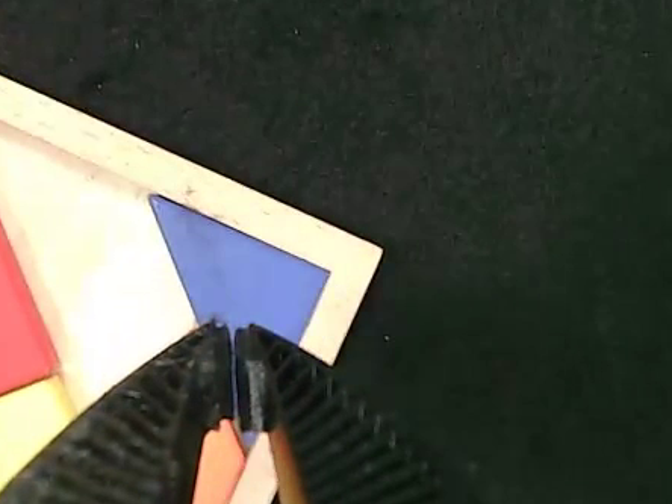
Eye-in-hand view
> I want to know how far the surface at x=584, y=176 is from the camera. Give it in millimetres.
Roughly 186 millimetres
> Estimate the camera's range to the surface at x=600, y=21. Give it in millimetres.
Roughly 183 millimetres
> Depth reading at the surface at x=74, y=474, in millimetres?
Roughly 90 millimetres
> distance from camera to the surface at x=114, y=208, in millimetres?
Roughly 164 millimetres
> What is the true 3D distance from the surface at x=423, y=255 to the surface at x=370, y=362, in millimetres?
Roughly 31 millimetres
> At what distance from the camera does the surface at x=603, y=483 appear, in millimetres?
Roughly 194 millimetres
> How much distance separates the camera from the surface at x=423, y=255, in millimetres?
Roughly 181 millimetres
